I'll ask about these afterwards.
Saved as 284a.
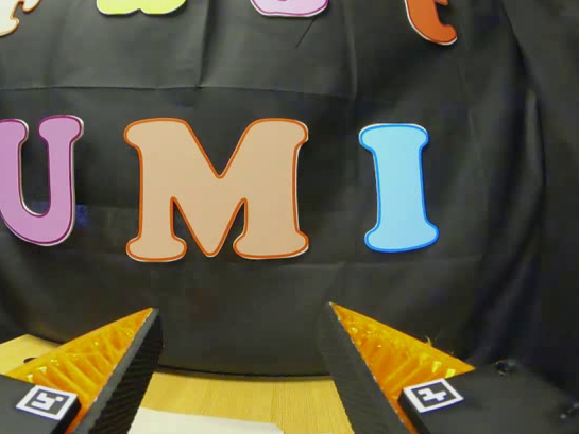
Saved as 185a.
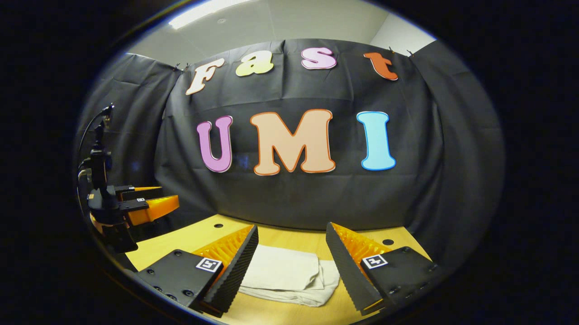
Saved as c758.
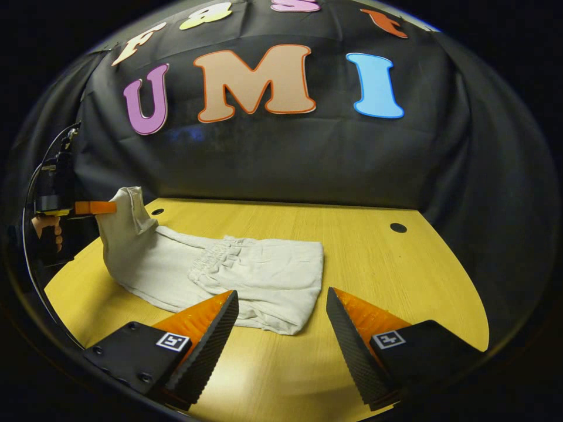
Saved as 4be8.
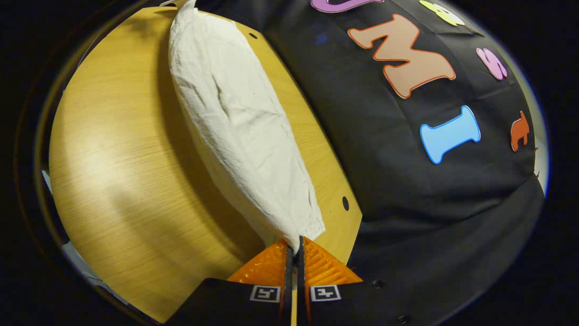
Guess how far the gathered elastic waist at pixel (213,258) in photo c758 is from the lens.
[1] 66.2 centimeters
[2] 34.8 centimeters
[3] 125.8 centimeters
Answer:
2
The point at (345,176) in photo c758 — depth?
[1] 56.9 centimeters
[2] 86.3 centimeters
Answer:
1
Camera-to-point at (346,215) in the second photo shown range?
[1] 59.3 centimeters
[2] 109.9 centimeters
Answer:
1
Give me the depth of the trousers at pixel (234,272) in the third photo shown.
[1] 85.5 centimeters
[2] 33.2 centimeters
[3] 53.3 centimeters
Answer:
2
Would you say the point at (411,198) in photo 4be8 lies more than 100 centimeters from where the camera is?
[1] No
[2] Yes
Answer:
1
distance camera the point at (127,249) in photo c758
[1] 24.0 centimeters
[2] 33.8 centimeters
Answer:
2
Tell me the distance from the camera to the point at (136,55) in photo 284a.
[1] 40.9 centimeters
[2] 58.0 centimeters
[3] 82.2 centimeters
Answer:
2
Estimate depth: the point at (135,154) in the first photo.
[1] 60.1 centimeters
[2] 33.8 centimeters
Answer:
1
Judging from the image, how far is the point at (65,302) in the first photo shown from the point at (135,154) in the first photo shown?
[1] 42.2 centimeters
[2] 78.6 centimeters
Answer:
1
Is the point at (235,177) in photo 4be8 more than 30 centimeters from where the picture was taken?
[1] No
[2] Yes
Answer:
1
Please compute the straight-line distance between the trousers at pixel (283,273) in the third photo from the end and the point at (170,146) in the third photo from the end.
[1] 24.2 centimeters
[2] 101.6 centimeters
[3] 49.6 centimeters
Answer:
2
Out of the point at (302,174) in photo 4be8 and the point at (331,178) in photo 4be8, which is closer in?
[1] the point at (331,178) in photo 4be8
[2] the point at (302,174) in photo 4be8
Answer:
2
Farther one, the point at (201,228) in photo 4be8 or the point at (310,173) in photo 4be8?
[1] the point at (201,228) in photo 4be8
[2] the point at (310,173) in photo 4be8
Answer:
2
